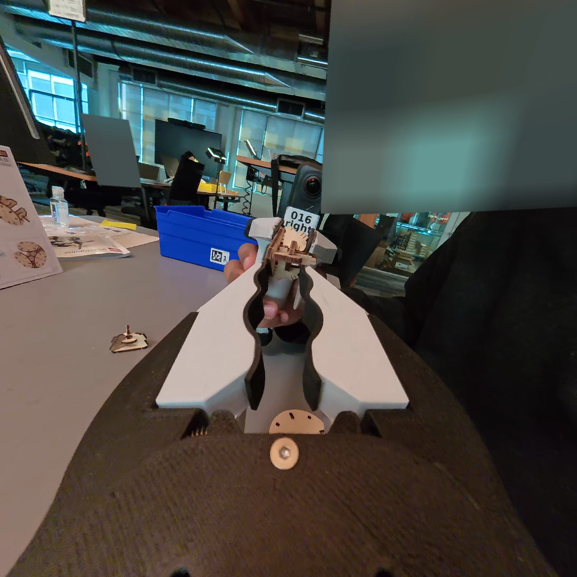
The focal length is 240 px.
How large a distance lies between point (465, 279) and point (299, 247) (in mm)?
202

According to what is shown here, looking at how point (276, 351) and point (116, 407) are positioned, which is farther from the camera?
point (276, 351)

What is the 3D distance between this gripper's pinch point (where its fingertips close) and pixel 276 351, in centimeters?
17.4

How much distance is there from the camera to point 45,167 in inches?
69.15

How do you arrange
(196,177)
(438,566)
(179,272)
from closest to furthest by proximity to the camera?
(438,566) < (179,272) < (196,177)

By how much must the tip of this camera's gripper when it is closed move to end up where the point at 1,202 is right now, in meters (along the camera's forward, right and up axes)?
(0.147, -0.355, 0.092)

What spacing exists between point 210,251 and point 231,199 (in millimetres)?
4043

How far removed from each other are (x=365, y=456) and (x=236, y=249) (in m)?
0.471

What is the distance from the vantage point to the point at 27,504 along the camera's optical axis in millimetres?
127

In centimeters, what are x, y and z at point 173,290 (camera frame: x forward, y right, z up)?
(38.6, -18.4, -0.4)

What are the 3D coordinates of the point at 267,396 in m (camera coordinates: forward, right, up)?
(0.230, -0.020, -0.102)

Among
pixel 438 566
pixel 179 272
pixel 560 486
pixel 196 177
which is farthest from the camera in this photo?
pixel 196 177

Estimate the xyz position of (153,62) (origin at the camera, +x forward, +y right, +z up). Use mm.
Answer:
(4504, -2519, 4196)

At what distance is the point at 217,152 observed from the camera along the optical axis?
3609 millimetres

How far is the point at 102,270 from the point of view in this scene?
0.398 metres

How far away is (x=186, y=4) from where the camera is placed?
353.1 cm

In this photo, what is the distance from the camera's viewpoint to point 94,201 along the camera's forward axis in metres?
2.236

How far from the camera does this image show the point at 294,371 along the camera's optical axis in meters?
0.271

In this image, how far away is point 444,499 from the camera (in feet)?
0.145

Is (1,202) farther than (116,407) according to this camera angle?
Yes

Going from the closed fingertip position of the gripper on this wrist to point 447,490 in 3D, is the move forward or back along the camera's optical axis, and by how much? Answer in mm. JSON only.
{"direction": "back", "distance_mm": 108}

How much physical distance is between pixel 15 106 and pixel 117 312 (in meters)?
0.335

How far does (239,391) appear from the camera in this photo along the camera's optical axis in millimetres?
68

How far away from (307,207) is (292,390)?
197 millimetres

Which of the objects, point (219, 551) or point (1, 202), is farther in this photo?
point (1, 202)

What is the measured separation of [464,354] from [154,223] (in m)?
2.630

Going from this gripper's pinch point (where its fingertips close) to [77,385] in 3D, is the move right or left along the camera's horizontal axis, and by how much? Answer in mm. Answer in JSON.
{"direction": "left", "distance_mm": 171}
